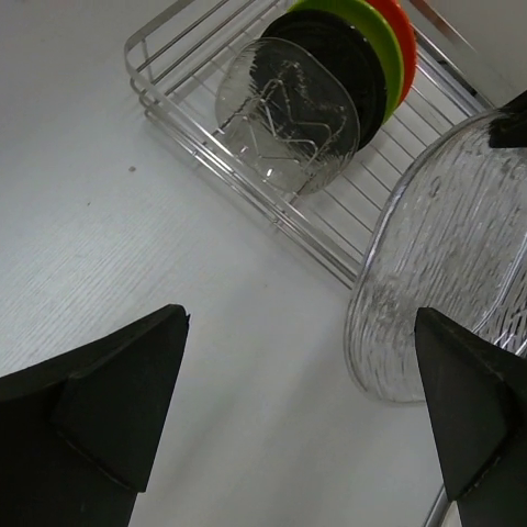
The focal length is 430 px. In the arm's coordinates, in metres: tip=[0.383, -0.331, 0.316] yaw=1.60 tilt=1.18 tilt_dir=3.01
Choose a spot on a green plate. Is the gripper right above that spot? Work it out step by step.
Green plate: at (383, 38)
Where the gripper would land: (197, 359)
Error right in the picture: about 0.135 m
Error up in the picture: about 0.298 m
Picture right, in the arm's axes = (cos(yaw), sin(yaw)) = (cos(1.60), sin(1.60)) = (-0.029, 1.000)
Picture up, in the arm's axes = (-sin(yaw), cos(yaw)) = (-1.000, -0.029)
Move = error right * picture right + error up * picture up = 0.135 * (-0.029, 1.000) + 0.298 * (-1.000, -0.029) = (-0.302, 0.126) m
Target = tip + move = (0.383, -0.331) + (-0.302, 0.126) = (0.081, -0.205) m
Length of the move = sqrt((-0.302)^2 + 0.126^2) = 0.327 m
Lined up (within 0.02 m)? 0.327 >= 0.02, so no
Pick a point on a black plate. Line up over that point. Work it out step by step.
Black plate: at (333, 41)
Where the gripper would land: (197, 359)
Error right in the picture: about 0.088 m
Error up in the picture: about 0.291 m
Picture right, in the arm's axes = (cos(yaw), sin(yaw)) = (cos(1.60), sin(1.60)) = (-0.029, 1.000)
Picture up, in the arm's axes = (-sin(yaw), cos(yaw)) = (-1.000, -0.029)
Move = error right * picture right + error up * picture up = 0.088 * (-0.029, 1.000) + 0.291 * (-1.000, -0.029) = (-0.294, 0.080) m
Target = tip + move = (0.383, -0.331) + (-0.294, 0.080) = (0.089, -0.251) m
Length of the move = sqrt((-0.294)^2 + 0.080^2) = 0.305 m
Lined up before moving (within 0.02 m)? 0.305 >= 0.02, so no
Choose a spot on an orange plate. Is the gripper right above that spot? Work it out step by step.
Orange plate: at (407, 41)
Where the gripper would land: (197, 359)
Error right in the picture: about 0.163 m
Error up in the picture: about 0.305 m
Picture right, in the arm's axes = (cos(yaw), sin(yaw)) = (cos(1.60), sin(1.60)) = (-0.029, 1.000)
Picture up, in the arm's axes = (-sin(yaw), cos(yaw)) = (-1.000, -0.029)
Move = error right * picture right + error up * picture up = 0.163 * (-0.029, 1.000) + 0.305 * (-1.000, -0.029) = (-0.310, 0.154) m
Target = tip + move = (0.383, -0.331) + (-0.310, 0.154) = (0.073, -0.177) m
Length of the move = sqrt((-0.310)^2 + 0.154^2) = 0.346 m
Lined up (within 0.02 m)? 0.346 >= 0.02, so no
